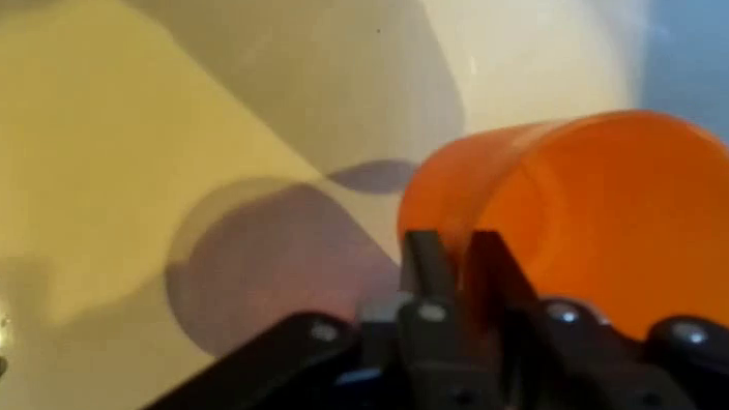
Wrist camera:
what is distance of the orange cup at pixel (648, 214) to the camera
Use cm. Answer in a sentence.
Its depth is about 20.7 cm.
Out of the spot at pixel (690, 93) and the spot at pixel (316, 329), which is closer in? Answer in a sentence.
The spot at pixel (316, 329) is closer.
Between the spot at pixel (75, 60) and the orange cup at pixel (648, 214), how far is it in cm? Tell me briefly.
Best guess: 20.8 cm.
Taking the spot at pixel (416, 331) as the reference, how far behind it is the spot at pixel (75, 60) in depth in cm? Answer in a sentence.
The spot at pixel (75, 60) is farther by 16.0 cm.
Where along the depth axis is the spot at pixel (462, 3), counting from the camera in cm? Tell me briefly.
Maybe 29.0 cm.
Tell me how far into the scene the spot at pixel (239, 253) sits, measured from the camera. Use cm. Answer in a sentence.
I'd say 30.6 cm.
